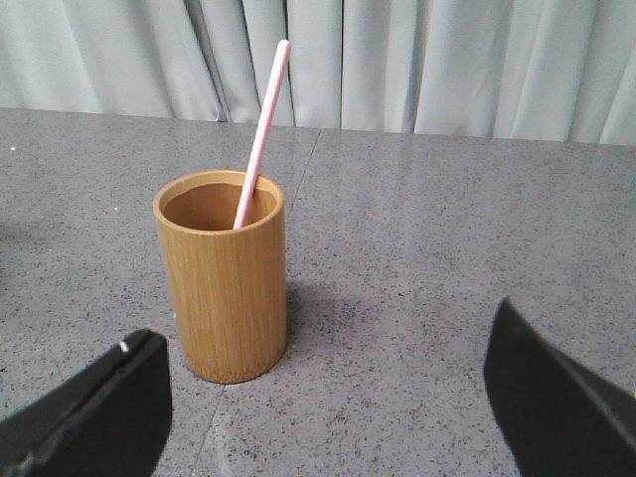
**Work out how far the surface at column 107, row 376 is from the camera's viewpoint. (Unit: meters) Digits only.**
0.090

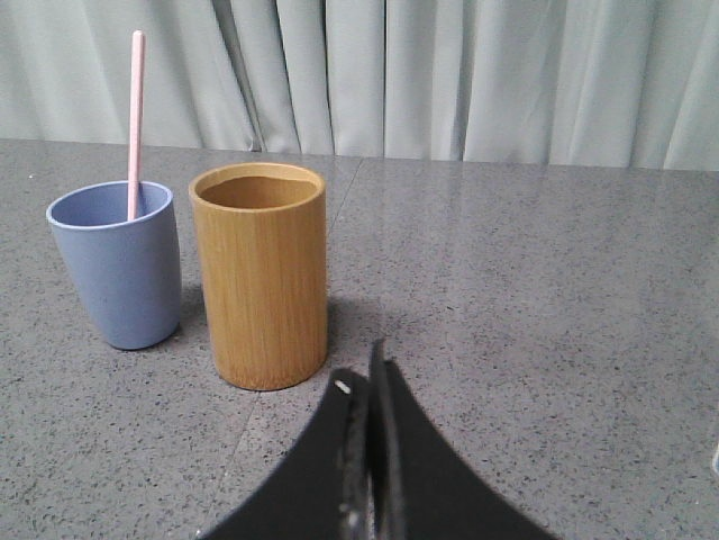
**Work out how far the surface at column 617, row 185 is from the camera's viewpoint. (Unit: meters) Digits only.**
0.679

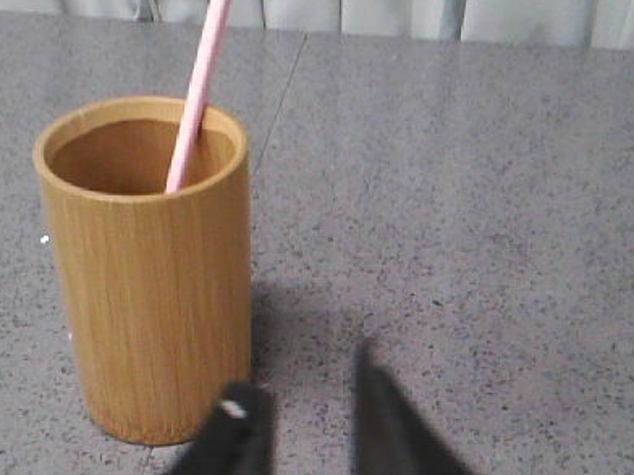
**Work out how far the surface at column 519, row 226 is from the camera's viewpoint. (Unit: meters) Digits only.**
0.491

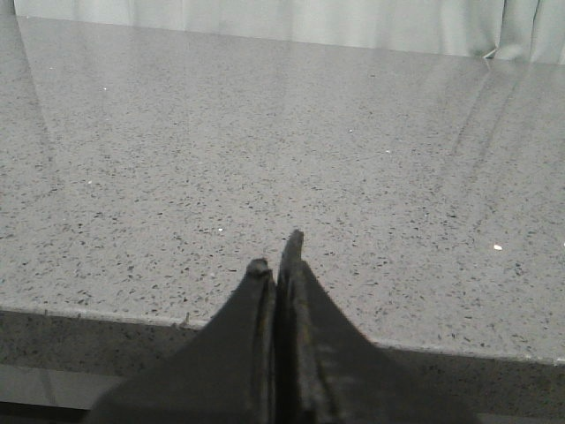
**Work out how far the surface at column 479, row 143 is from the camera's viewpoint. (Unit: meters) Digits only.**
0.396

